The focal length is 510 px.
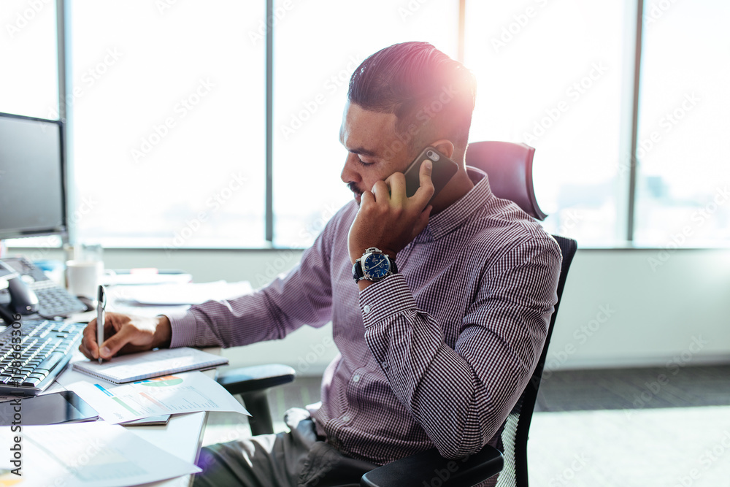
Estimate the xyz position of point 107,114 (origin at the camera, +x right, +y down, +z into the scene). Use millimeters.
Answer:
(-1444, -721, 2879)

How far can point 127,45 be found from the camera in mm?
2828

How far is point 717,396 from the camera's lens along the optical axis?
9.10 feet

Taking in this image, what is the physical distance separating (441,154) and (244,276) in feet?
6.92

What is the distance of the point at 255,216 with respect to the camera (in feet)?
10.1

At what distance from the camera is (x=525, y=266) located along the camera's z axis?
89 centimetres

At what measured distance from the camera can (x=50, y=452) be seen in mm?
588

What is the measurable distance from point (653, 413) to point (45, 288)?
268 centimetres

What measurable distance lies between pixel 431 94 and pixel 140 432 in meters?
0.77

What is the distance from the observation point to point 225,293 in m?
1.51

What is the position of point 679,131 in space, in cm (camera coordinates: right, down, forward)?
(203, -72, 331)

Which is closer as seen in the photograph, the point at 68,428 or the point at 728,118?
the point at 68,428

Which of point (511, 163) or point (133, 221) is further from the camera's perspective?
point (133, 221)

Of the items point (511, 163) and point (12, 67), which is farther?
point (12, 67)

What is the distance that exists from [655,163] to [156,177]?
311 cm

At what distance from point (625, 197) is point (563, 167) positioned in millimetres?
470

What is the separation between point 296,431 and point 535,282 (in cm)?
59

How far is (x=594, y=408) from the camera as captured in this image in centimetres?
260

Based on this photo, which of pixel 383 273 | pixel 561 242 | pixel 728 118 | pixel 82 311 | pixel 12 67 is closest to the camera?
pixel 383 273

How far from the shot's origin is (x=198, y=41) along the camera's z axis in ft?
9.45

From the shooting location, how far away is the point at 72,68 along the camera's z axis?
286 cm

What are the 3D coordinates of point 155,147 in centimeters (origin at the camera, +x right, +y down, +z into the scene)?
(-118, -54, 289)

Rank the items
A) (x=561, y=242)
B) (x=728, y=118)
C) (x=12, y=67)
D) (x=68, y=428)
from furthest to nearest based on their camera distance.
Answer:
(x=728, y=118) → (x=12, y=67) → (x=561, y=242) → (x=68, y=428)
